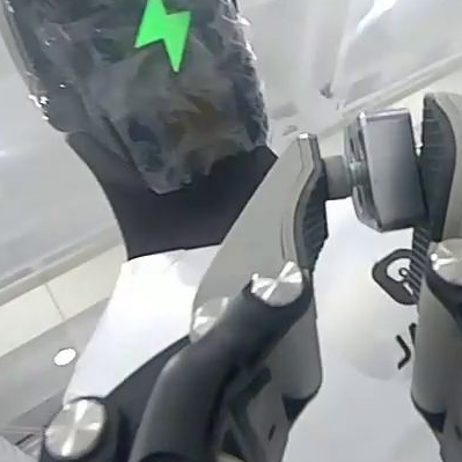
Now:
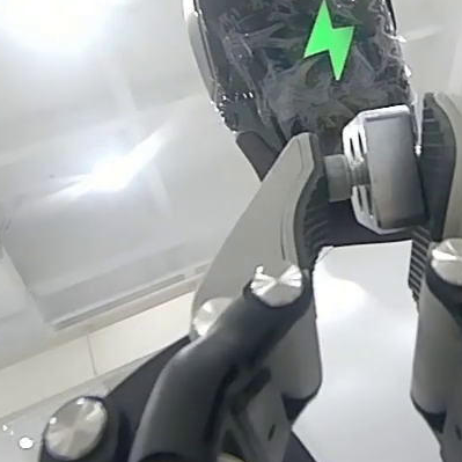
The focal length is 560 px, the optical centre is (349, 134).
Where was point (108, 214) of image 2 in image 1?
out of view
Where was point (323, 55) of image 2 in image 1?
[157, 44]
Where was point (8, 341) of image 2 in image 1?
out of view
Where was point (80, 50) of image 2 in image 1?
out of view
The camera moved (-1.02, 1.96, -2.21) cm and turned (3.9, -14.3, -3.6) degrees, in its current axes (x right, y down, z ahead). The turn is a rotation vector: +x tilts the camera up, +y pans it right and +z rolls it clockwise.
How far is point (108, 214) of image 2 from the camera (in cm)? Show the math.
Same point in image 1: out of view, so can't triangulate
Depth ≈ 471.2 cm
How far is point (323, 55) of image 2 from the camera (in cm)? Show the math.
Same point in image 1: (157, 44)
Lens distortion: small
With the camera's turn undone = (157, 44) rotated by (-3.9, 14.3, 3.6) degrees = (309, 79)
Shift in y = 79 − 55 = 24 px
Pixels from centre = 79 − 134 = -55 px
Depth = (focal length × move down − pixels from centre × move ahead) ÷ shift = (560 × 1.96 − (-55) × (-2.21)) ÷ 24 = (1097.6 − 121.55) ÷ 24 = 976.05 ÷ 24 = 40.7 cm
